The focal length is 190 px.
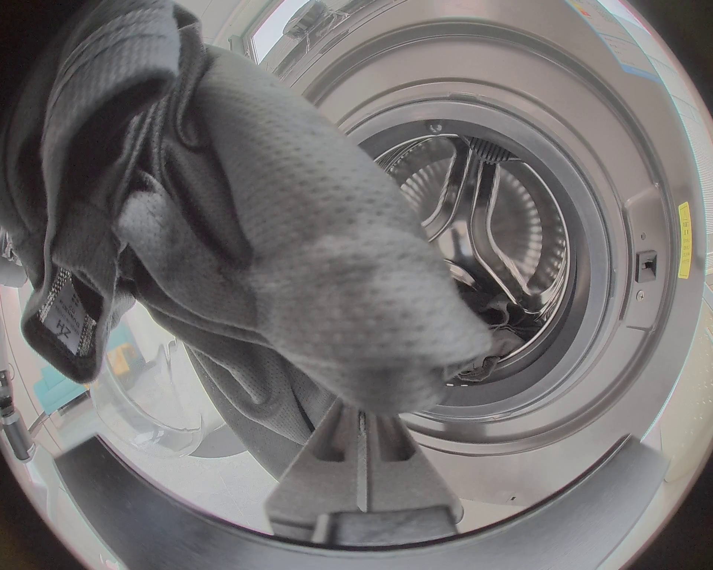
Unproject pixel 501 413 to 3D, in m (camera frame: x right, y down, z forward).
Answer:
(0.148, 0.133, 0.146)

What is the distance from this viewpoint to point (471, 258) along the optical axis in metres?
0.363

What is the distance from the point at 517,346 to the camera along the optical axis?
0.195 metres

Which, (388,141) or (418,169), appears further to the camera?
(418,169)

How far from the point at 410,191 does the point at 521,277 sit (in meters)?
0.307

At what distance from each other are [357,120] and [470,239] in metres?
0.312

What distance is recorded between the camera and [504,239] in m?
0.322

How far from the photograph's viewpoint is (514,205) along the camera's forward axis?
11.62 inches

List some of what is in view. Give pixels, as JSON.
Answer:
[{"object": "garment", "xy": [298, 245]}]

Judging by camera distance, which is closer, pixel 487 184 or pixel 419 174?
pixel 487 184

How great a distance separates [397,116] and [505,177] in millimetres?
321

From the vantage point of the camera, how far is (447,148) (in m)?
0.331

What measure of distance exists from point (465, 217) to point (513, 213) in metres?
0.099

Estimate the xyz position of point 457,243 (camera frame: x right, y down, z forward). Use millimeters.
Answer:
(208, -86, 371)

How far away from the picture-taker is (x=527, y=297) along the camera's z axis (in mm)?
325

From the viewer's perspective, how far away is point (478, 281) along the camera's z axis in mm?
372

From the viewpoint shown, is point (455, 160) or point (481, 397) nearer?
point (481, 397)

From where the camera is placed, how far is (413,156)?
379mm
